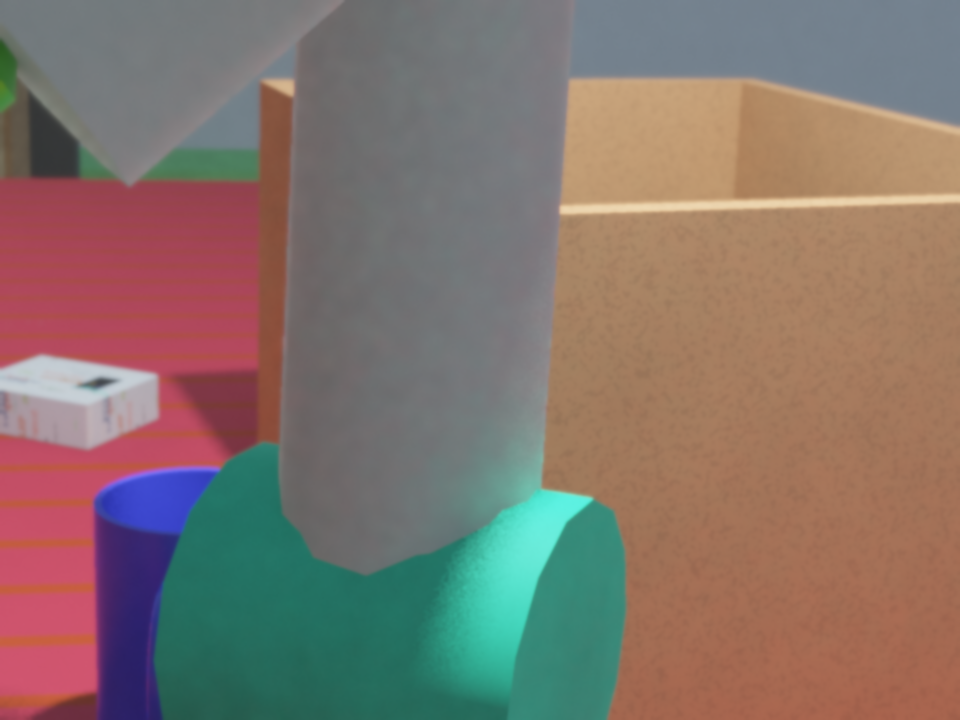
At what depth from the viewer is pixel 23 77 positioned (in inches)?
8.55

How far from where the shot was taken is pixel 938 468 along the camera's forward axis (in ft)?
2.30

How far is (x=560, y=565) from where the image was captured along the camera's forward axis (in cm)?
50.6

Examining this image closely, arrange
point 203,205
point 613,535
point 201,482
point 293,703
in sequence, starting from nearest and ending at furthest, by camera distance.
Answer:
point 293,703, point 613,535, point 201,482, point 203,205

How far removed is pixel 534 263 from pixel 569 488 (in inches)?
6.40

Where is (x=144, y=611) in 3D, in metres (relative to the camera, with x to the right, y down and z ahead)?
(-0.119, 0.089, 0.641)

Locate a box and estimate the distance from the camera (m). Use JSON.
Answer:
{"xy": [74, 402], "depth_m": 1.046}

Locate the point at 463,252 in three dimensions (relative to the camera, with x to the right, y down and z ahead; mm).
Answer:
(-4, -29, 487)

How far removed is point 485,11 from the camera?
0.47 m

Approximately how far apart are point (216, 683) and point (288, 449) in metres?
0.07

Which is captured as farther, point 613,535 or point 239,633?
point 613,535

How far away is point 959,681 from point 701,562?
13.7 cm

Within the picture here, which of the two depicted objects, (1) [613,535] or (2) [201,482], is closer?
(1) [613,535]

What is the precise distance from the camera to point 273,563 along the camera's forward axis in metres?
0.51

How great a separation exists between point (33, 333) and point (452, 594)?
0.87 m

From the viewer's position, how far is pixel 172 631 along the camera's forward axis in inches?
20.50

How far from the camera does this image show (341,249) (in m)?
0.49

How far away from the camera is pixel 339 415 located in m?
0.50
